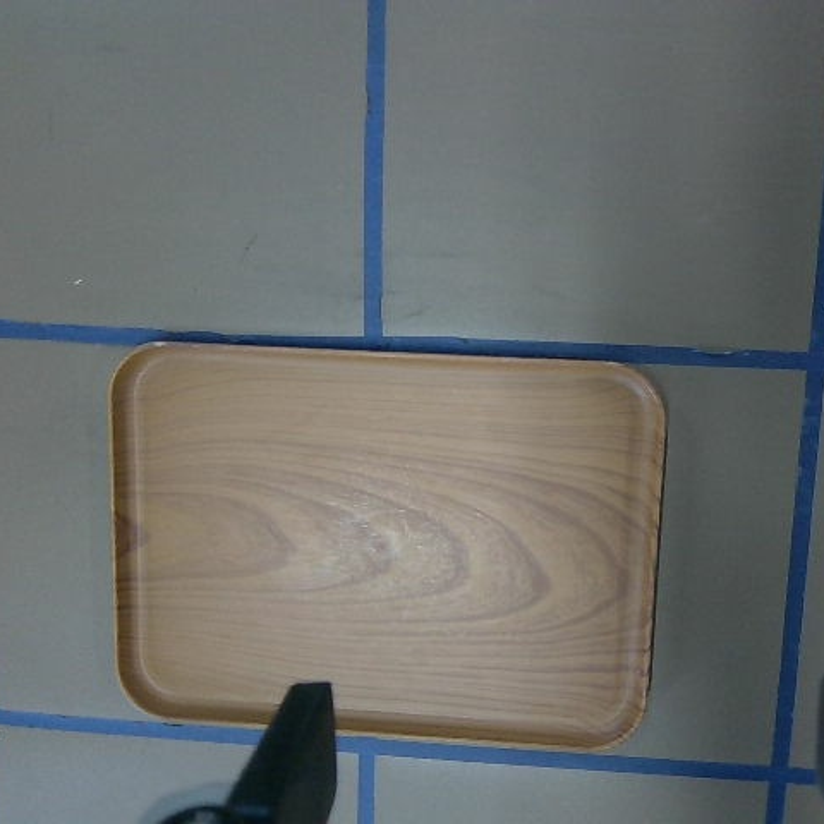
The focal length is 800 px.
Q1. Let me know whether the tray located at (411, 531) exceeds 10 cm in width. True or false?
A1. True.

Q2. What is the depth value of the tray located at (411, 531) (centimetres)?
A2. 45.9 cm.

